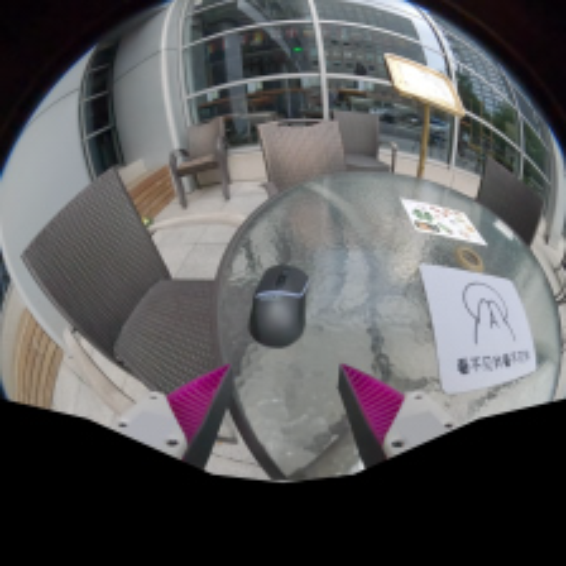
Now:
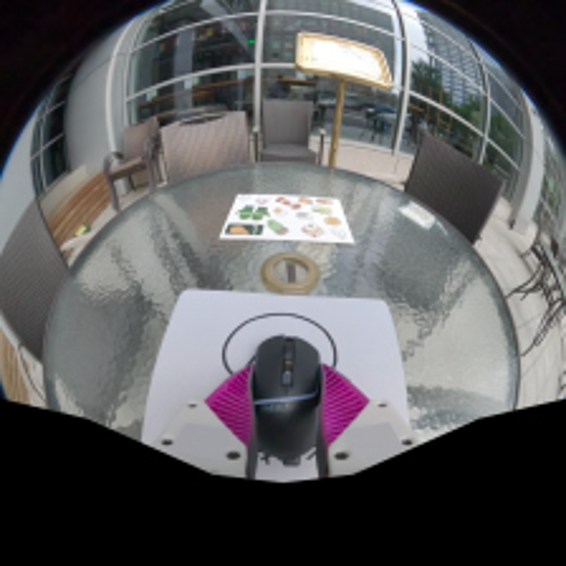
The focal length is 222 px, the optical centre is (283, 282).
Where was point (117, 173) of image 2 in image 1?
[184, 169]
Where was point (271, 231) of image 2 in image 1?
[444, 230]
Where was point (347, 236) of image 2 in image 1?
[481, 240]
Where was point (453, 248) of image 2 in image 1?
[526, 255]
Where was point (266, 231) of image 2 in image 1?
[441, 230]
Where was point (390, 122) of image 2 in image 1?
[444, 137]
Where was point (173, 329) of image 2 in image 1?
[431, 291]
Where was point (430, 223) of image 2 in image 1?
[511, 236]
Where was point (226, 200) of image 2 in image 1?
[395, 201]
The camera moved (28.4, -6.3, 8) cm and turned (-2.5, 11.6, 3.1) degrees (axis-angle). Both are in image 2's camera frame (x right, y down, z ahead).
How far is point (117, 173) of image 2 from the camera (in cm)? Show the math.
Match in image 1: (184, 169)
Lens distortion: too large to triangulate
Estimated depth ≈ 161.1 cm
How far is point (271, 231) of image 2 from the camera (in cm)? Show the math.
Match in image 1: (444, 230)
Lens distortion: too large to triangulate
Estimated depth ≈ 35.8 cm
